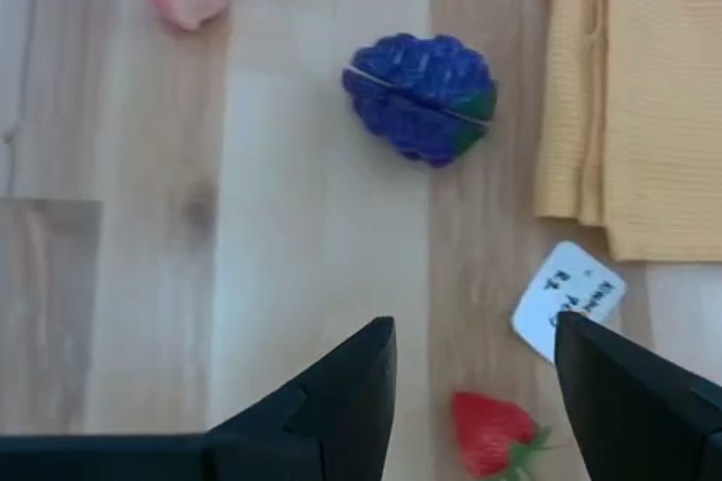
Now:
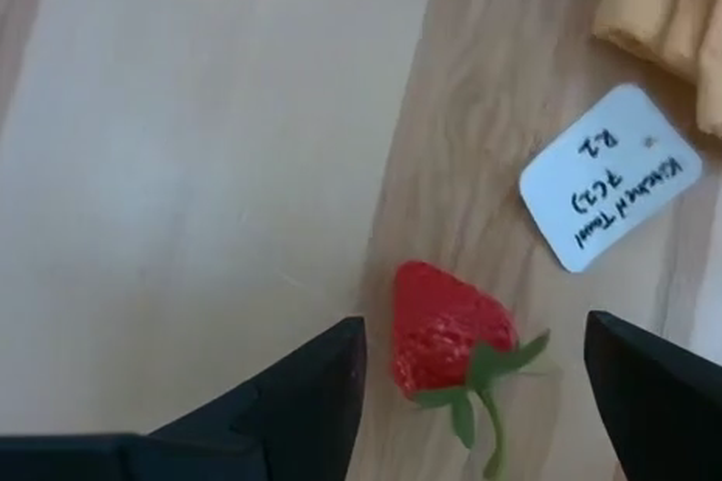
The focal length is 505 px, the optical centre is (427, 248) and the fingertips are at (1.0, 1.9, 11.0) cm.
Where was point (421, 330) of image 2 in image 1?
[477, 441]
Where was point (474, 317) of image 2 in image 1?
[506, 424]
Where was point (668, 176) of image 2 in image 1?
[607, 292]
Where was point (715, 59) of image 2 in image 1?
[613, 219]
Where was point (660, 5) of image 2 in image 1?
[571, 195]
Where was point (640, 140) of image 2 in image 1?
[582, 272]
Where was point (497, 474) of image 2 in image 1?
out of view
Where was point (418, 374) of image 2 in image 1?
[481, 467]
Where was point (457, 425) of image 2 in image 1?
out of view
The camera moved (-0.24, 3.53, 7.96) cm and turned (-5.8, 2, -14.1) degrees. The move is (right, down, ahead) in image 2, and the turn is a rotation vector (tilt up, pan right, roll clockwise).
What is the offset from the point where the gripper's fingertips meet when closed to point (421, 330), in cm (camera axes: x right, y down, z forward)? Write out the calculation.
Same point in image 1: (477, 441)
Lens distortion: small
Corrected for the turn = (477, 441) rotated by (5.8, -2, 14.1) degrees = (417, 389)
Disparity in y = 389 - 330 = 59 px
Pixels from centre = 389 - 248 = 141 px
Depth = (focal length · move down - pixels from centre · move ahead) / disparity = (505 · 3.53 - 141 · 7.96) / 59 = (1782.65 - 1122.36) / 59 = 660.29 / 59 = 11.2 cm
Right of the camera = (x - centre x) · depth / focal length = (421 - 427) · 11.2 / 505 = -0.1 cm
Down from the camera = (y - centre y) · depth / focal length = (330 - 248) · 11.2 / 505 = 1.8 cm
Offset = (right, down, depth) - fingertips = (-0.1, 1.8, 11.2) - (1.0, 1.9, 11.0) = (-1.1, -0.1, 0.2) cm
Would closing now pinch that exact spot? yes
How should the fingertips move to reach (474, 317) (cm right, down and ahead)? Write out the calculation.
Same point in image 1: (506, 424)
Lens distortion: small
Corrected for the turn = (506, 424) rotated by (5.8, -2, 14.1) degrees = (449, 380)
Disparity in y = 380 - 317 = 63 px
Pixels from centre = 380 - 248 = 132 px
Depth = (focal length · move down - pixels from centre · move ahead) / disparity = (505 · 3.53 - 132 · 7.96) / 63 = (1782.65 - 1050.72) / 63 = 731.93 / 63 = 11.6 cm
Right of the camera = (x - centre x) · depth / focal length = (474 - 427) · 11.6 / 505 = 1.1 cm
Down from the camera = (y - centre y) · depth / focal length = (317 - 248) · 11.6 / 505 = 1.6 cm
Offset = (right, down, depth) - fingertips = (1.1, 1.6, 11.6) - (1.0, 1.9, 11.0) = (0.1, -0.3, 0.6) cm
Would closing now pinch that exact spot? maybe
